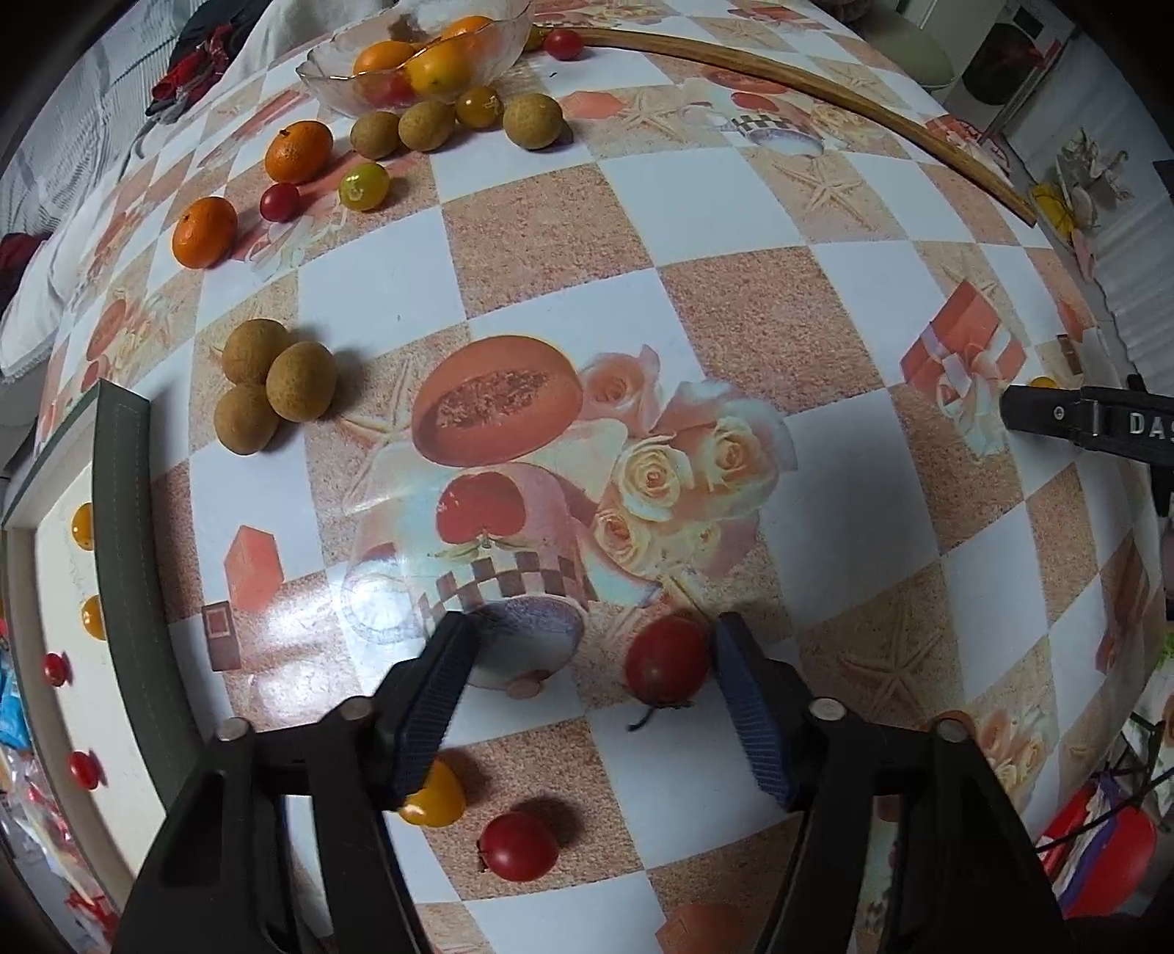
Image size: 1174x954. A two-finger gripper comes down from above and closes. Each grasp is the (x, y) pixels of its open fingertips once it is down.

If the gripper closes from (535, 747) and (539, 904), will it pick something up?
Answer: Yes

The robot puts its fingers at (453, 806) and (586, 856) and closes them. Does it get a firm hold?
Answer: No

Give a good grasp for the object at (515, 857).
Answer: [[491, 896], [550, 757]]

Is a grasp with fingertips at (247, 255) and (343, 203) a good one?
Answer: No

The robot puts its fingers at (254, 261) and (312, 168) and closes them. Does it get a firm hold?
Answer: No

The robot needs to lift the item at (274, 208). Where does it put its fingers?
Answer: [[246, 234], [327, 186]]

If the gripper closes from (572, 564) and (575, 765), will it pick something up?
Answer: No

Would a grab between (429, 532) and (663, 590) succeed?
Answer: No

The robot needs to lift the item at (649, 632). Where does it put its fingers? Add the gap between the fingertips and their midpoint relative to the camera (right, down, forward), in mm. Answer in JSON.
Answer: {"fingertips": [[597, 707], [729, 605]], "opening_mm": 47, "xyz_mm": [20, 43, 119]}

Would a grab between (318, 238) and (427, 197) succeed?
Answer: No

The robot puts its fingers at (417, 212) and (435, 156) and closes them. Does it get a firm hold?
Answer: No

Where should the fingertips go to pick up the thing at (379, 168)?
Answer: [[318, 222], [425, 178]]

